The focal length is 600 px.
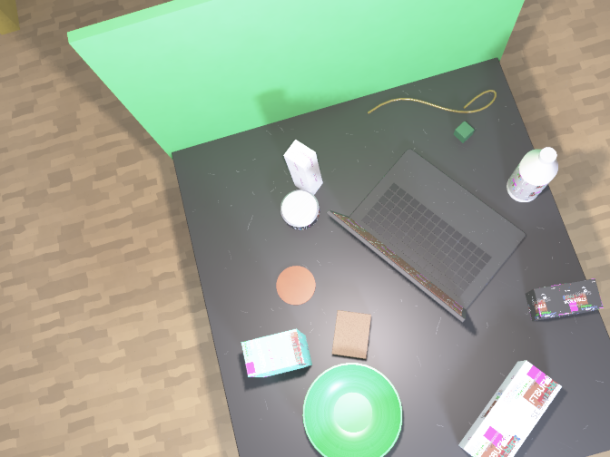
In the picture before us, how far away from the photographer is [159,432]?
1.919 m

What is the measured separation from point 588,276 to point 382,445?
107.0 cm

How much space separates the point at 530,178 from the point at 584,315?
0.311 meters

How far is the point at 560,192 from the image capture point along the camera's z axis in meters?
1.974

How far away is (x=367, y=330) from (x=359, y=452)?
23.7 cm

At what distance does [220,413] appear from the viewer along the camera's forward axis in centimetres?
191.3

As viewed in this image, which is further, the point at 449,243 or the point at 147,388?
the point at 147,388

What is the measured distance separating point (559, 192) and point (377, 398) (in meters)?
1.116

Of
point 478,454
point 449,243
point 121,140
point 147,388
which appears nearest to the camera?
point 478,454

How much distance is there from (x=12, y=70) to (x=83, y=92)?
0.309 metres

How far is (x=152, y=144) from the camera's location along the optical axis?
217.0 centimetres

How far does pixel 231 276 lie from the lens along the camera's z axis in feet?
4.365

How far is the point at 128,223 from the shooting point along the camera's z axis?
6.906 ft

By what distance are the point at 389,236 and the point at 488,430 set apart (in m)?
0.432

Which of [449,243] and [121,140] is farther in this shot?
[121,140]

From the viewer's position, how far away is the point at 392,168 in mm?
1340

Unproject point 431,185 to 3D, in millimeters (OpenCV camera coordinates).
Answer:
(277, -94, 1321)

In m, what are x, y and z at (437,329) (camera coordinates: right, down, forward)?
(0.277, 0.211, 1.256)

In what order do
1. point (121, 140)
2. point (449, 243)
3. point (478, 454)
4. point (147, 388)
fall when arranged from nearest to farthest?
point (478, 454), point (449, 243), point (147, 388), point (121, 140)

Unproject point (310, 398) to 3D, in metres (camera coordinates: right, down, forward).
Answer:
(0.012, 0.341, 1.210)

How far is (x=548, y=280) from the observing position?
125.7 centimetres

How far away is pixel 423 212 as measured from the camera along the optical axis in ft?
4.292
